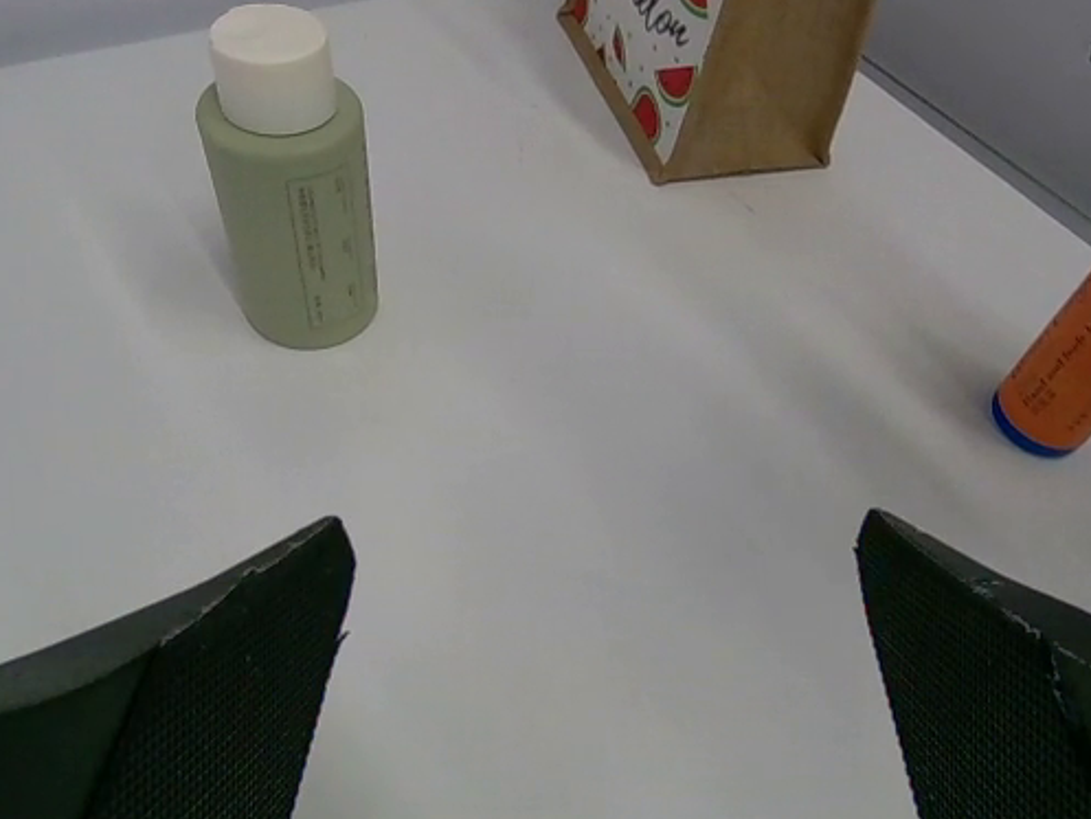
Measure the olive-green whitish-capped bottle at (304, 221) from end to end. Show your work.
Actual span ≈ 15.3 cm
Opposite edges: (253, 6), (334, 343)
Span in the image = √((334 - 253)² + (343 - 6)²) = 347 px
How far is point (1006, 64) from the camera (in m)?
0.70
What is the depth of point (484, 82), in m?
0.60
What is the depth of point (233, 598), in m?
0.10
